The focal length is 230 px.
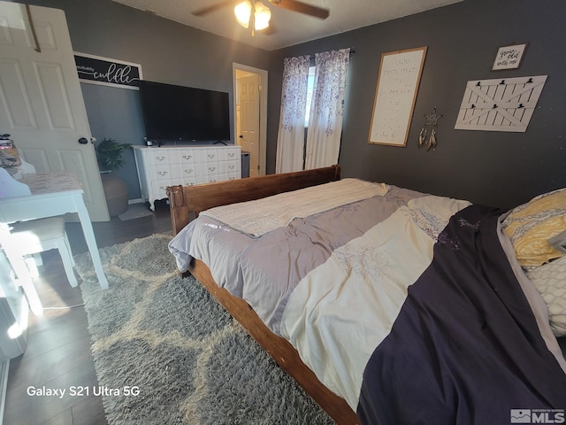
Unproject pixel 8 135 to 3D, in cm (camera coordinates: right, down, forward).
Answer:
(-185, -51, 154)

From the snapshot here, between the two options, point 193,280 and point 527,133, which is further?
point 527,133

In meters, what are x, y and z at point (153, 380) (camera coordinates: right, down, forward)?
(-0.64, 0.83, 1.13)

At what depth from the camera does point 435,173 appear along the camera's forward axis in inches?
107

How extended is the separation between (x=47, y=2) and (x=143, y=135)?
1454 mm

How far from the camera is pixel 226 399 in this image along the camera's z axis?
42.3 inches

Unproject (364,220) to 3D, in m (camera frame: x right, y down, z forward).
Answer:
(0.53, 0.05, 1.48)

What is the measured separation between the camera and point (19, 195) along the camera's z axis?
1249 millimetres

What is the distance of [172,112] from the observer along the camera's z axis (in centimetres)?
323

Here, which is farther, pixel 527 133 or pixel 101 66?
pixel 101 66

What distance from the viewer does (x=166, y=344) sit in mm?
1303

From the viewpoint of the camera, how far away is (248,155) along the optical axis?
4332mm

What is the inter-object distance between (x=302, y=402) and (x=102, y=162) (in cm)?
338

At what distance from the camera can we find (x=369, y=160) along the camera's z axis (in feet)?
10.7

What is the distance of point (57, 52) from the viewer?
220 centimetres

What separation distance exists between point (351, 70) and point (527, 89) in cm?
187

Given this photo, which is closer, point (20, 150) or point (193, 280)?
point (193, 280)

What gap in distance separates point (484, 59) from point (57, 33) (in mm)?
4102

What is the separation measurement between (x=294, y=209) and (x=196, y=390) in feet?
3.67

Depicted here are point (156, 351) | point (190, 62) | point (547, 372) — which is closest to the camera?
point (547, 372)

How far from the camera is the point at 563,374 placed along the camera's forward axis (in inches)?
22.4

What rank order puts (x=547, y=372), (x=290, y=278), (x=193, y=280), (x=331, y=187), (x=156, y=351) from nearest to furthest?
(x=547, y=372) → (x=290, y=278) → (x=156, y=351) → (x=193, y=280) → (x=331, y=187)

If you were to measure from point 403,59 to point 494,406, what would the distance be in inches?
129
